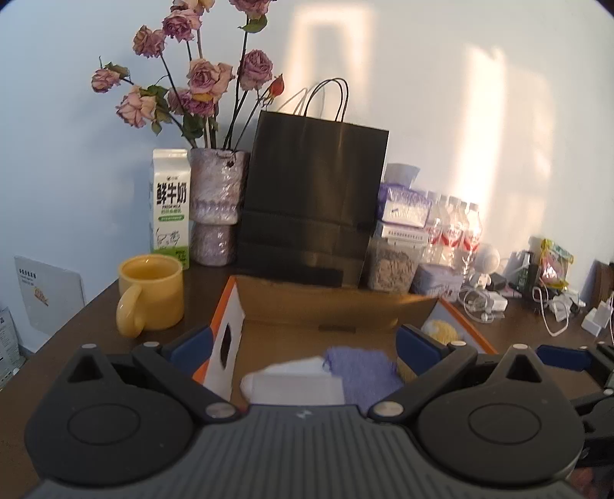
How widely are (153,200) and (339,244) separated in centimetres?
36.7

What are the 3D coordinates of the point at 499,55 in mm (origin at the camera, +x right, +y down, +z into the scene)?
(545, -564, 509)

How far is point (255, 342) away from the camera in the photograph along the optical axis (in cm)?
36.5

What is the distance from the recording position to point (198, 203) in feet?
1.721

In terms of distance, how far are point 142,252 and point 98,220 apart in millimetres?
174

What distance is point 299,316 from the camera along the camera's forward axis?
1.358 ft

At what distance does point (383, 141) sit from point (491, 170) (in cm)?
37.3

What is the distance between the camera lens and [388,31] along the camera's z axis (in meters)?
0.512

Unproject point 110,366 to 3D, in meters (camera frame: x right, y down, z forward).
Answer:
(-0.059, 0.034, 0.068)

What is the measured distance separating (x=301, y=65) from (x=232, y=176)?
30.8 cm

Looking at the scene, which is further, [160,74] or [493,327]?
[160,74]

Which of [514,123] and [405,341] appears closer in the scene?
[405,341]

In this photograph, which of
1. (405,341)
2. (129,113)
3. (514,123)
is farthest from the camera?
(514,123)

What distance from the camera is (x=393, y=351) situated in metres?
0.388

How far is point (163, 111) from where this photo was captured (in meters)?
0.433

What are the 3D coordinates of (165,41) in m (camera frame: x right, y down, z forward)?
(-0.345, -0.531, 0.495)

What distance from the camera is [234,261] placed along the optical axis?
61.3cm

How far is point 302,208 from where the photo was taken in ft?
1.801

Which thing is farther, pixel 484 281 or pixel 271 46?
pixel 484 281

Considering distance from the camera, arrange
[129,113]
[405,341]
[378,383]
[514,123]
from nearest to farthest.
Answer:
[405,341] < [378,383] < [129,113] < [514,123]

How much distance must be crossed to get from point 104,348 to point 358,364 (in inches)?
12.61

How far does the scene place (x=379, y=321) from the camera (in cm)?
43.1

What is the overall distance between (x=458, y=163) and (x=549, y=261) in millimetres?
475
